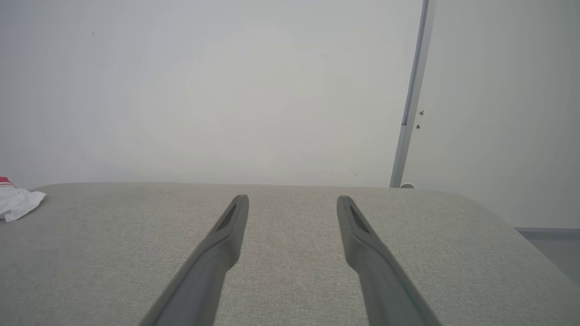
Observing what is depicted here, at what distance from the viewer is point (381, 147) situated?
0.60 meters

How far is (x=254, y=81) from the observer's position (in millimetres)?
549

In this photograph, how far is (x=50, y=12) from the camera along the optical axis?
1.663 feet

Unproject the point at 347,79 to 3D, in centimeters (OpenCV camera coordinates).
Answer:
(13.6, -19.7, 53.5)

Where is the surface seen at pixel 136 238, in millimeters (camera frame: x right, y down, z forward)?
(-227, 113, 328)

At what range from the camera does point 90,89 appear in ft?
1.89

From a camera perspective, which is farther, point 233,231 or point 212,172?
point 212,172

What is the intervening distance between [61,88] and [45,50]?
9.7 centimetres

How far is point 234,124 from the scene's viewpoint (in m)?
0.59

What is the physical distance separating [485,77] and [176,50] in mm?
776

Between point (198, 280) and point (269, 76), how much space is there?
53.1 cm

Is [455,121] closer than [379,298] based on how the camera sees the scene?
No

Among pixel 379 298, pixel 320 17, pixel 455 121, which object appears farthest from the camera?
pixel 455 121

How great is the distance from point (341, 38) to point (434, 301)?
1.645 feet

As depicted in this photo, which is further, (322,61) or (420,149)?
(420,149)

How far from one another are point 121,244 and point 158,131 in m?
0.38

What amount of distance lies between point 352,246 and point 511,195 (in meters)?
0.91

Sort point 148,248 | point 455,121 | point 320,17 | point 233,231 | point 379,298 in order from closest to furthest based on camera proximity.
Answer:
1. point 379,298
2. point 233,231
3. point 148,248
4. point 320,17
5. point 455,121

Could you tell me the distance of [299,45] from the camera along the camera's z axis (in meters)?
0.51

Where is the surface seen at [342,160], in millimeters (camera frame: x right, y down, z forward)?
(142, -3, 616)

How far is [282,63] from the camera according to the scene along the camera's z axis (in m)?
0.53

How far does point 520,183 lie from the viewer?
66.8 cm

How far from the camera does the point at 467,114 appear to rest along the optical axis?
23.82 inches
